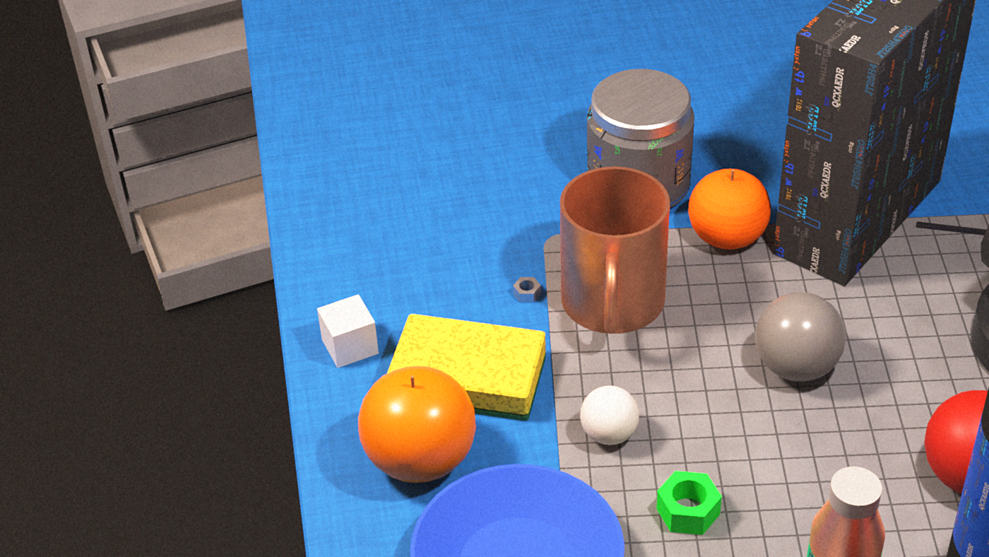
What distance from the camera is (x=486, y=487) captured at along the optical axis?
1.145m

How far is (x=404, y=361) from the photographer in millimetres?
1225

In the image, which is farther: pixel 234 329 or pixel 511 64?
pixel 234 329

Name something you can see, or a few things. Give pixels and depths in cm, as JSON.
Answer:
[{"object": "ball", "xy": [800, 336], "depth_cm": 118.6}]

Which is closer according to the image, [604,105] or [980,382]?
[980,382]

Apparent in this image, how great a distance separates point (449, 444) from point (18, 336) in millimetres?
1557

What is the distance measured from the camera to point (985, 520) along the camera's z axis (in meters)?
1.017

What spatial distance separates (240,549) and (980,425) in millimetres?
1394

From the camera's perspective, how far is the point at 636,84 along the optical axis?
4.446 feet

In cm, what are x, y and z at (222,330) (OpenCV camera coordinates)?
(-42.0, 8.0, 251.4)

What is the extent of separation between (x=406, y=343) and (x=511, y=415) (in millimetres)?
99

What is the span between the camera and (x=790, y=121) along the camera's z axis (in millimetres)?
1239

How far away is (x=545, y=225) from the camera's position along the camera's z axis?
4.507ft

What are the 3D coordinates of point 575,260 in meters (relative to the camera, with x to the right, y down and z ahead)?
(0.062, -0.014, 1.241)

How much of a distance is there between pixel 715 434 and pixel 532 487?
148 millimetres

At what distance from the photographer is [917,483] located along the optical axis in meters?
1.156

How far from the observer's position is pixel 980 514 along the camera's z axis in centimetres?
102.0

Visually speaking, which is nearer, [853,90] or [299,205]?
[853,90]
